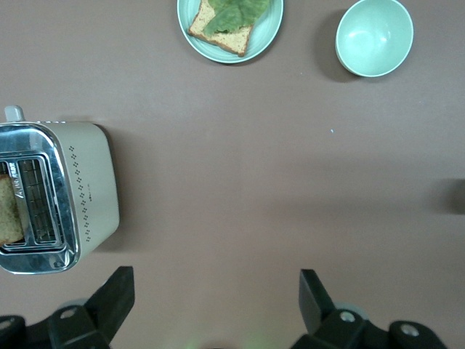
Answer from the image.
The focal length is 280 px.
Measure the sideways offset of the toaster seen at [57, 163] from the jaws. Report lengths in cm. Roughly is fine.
Probably 27 centimeters to the left.
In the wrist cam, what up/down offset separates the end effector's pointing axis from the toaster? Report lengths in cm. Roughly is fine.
Should be 6 centimeters up.
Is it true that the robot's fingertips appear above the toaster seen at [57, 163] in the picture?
No.
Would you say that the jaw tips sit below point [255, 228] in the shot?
Yes.
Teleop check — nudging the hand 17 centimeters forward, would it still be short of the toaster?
Yes.
